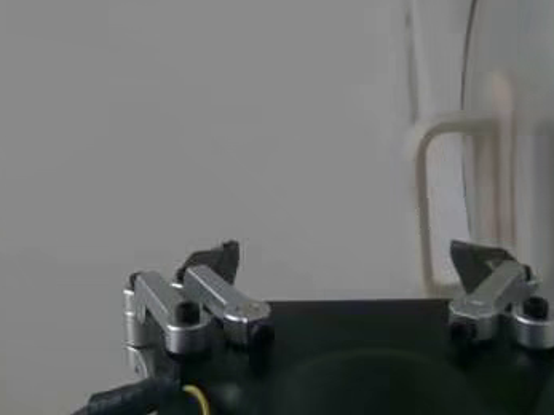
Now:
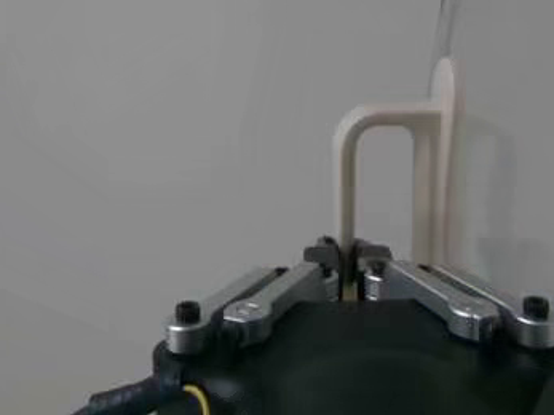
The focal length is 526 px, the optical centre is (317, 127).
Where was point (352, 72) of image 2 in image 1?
[104, 127]
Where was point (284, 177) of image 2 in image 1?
[59, 232]
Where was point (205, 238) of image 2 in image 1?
out of view
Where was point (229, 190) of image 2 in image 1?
[9, 254]
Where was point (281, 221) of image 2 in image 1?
[63, 274]
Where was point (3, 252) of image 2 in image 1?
out of view
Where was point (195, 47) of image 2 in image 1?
out of view
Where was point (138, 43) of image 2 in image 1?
out of view
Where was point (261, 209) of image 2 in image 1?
[42, 267]
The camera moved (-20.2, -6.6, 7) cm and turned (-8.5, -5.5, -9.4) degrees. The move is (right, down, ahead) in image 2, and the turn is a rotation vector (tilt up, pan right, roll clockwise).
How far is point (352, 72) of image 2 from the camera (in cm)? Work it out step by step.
Match in image 1: (104, 127)
Lens distortion: small
Without the rotation = (104, 127) rotated by (8.5, 5.5, 9.4) degrees = (167, 20)
Shift in x = 167 − 352 = -185 px
Pixels from centre = 167 − 317 = -150 px
Depth = (focal length × move right − pixels from centre × move ahead) / shift = (526 × (-20.2) − (-150) × 7) / (-185) = (-10625.2 − (-1050)) / (-185) = -9575.2 / (-185) = 51.8 cm
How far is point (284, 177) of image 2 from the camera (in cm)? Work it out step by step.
Match in image 1: (59, 232)
Lens distortion: small
Without the rotation = (59, 232) rotated by (8.5, 5.5, 9.4) degrees = (115, 113)
Shift in x = 115 − 284 = -169 px
Pixels from centre = 115 − 317 = -202 px
Depth = (focal length × move right − pixels from centre × move ahead) / shift = (526 × (-20.2) − (-202) × 7) / (-169) = (-10625.2 − (-1414)) / (-169) = -9211.2 / (-169) = 54.5 cm
